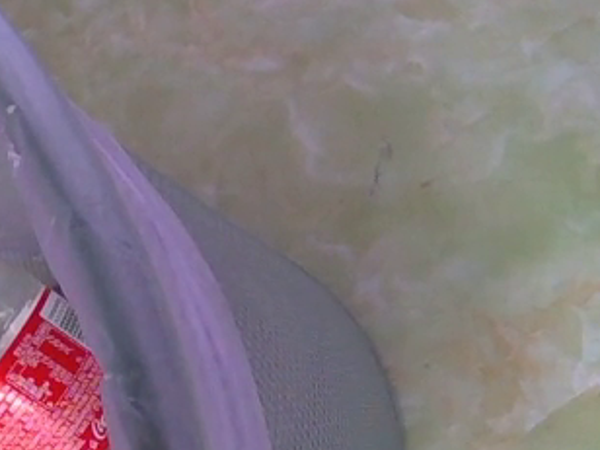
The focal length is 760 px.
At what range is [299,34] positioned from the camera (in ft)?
1.28

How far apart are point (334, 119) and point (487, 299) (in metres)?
0.11

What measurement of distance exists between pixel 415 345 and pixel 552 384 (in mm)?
57

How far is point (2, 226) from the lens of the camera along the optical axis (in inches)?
9.72

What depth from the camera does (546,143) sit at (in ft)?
1.14

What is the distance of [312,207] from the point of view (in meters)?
0.37

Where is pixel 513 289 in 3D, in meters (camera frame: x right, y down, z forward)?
(0.090, 0.028, 0.341)

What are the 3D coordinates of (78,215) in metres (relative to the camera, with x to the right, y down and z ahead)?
(-0.026, -0.001, 0.087)

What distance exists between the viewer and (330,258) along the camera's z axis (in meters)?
0.36

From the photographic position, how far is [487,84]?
1.177 feet

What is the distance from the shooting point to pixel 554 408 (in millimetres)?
328

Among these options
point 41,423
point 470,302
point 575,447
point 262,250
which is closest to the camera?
point 41,423

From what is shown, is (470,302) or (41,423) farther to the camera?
(470,302)

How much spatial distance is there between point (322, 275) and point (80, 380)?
15.2 cm

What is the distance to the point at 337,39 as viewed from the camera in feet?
1.25

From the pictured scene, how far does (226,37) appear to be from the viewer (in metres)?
0.40

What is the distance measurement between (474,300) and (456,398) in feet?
0.14

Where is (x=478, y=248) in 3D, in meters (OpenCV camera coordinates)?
(0.076, 0.011, 0.348)

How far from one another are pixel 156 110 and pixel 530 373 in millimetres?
225

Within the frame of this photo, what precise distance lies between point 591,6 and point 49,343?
0.27 metres

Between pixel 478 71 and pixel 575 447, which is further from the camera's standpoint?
pixel 478 71

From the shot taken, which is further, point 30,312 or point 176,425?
point 30,312

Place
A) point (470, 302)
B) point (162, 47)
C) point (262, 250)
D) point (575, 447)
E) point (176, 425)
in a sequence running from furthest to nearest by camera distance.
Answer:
point (162, 47)
point (262, 250)
point (470, 302)
point (575, 447)
point (176, 425)
